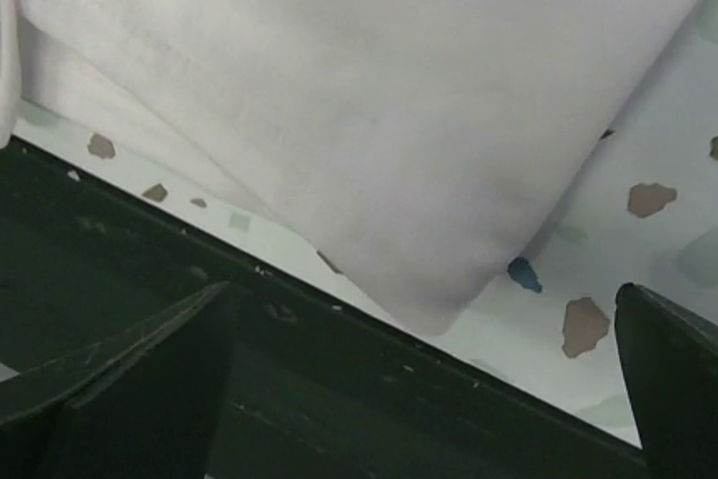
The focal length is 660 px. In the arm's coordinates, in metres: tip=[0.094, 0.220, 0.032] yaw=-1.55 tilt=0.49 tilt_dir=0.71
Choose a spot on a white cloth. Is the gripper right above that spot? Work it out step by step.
White cloth: at (378, 24)
Going straight down, the gripper lands at: (456, 248)
Error right in the image ≈ -0.018 m
Error up in the image ≈ 0.055 m
Image right, in the arm's axes = (cos(yaw), sin(yaw)) = (cos(-1.55), sin(-1.55)) = (0.021, -1.000)
Image up, in the arm's axes = (-sin(yaw), cos(yaw)) = (1.000, 0.021)
Move = error right * image right + error up * image up = -0.018 * (0.021, -1.000) + 0.055 * (1.000, 0.021) = (0.055, 0.019) m
Goal = tip + move = (0.094, 0.220) + (0.055, 0.019) = (0.149, 0.239) m
Length of the move = sqrt(0.055^2 + 0.019^2) = 0.058 m
Lined up (within 0.02 m)? 0.058 >= 0.02, so no
